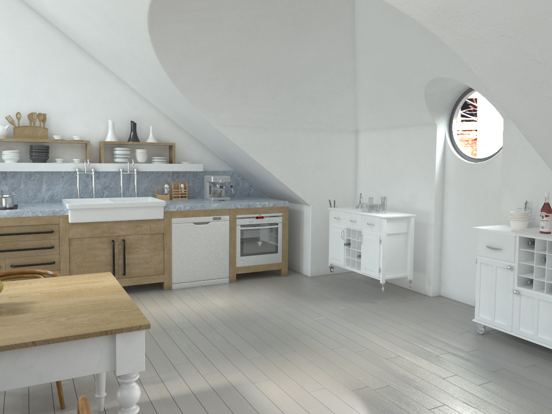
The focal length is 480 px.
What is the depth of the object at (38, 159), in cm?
547.5
